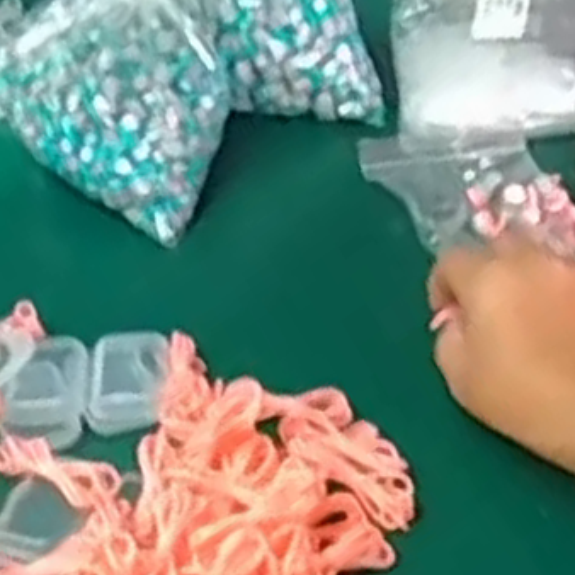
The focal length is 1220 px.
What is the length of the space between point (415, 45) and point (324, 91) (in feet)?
0.21

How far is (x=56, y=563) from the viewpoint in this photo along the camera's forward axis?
465 mm

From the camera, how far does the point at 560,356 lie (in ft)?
1.61

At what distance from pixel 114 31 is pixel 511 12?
0.23 meters

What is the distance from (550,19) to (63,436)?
1.426 ft

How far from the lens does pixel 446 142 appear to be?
0.72m

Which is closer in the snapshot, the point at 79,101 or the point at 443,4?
the point at 79,101

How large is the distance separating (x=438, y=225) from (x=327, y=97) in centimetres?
13.7

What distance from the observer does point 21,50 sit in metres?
0.71

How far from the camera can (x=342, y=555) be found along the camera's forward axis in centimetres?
47.5

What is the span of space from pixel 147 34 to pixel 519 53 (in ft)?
0.72

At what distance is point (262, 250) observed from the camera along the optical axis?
2.640 ft

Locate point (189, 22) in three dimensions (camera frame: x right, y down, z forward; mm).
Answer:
(-56, -150, 719)

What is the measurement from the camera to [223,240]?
2.636 ft

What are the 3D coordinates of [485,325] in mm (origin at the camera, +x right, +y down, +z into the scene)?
(84, 17, 519)

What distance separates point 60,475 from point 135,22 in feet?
1.03

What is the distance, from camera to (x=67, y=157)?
0.68 m

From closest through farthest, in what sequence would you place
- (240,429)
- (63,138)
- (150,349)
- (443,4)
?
(240,429)
(150,349)
(63,138)
(443,4)

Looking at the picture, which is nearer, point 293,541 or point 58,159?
point 293,541

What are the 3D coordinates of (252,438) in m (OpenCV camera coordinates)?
(-0.015, 0.065, 0.520)

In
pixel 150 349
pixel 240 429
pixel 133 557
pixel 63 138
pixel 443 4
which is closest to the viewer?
pixel 133 557

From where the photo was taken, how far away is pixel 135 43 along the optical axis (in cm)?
71.1

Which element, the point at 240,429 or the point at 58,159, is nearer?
the point at 240,429
